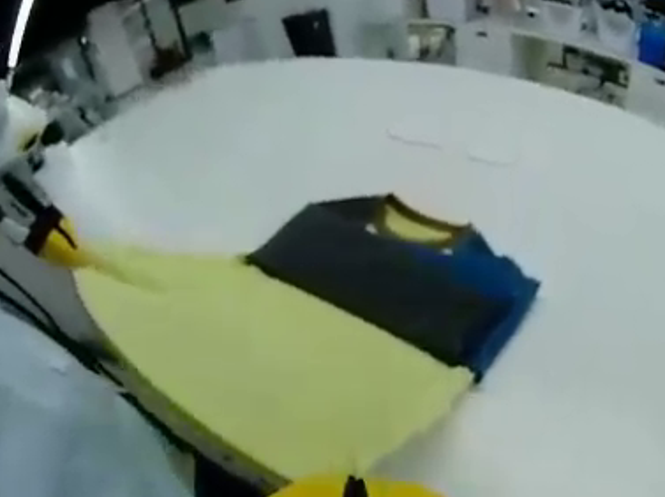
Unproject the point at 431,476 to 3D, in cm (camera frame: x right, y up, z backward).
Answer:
(7.9, -18.2, -25.4)

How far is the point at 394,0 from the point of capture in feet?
7.660

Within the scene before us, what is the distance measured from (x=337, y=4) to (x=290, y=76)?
1.849m

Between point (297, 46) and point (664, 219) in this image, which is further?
point (297, 46)

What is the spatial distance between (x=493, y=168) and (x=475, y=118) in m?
0.236

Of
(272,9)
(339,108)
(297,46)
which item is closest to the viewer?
(339,108)

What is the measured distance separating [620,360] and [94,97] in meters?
6.768

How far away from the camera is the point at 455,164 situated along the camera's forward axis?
0.611 m

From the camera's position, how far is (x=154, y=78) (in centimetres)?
548.9

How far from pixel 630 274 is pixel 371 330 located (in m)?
0.353

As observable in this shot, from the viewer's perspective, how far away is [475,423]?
28.1cm

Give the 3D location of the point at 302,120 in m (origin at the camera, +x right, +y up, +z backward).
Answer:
(-0.076, 0.318, -0.887)

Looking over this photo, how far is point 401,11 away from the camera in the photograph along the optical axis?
7.735ft

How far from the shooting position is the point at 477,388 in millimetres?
306

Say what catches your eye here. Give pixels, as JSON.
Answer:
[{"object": "yellow hem", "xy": [276, 365]}]

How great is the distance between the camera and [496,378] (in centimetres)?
31.0

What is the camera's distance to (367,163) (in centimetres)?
65.8

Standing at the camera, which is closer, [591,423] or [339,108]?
[591,423]
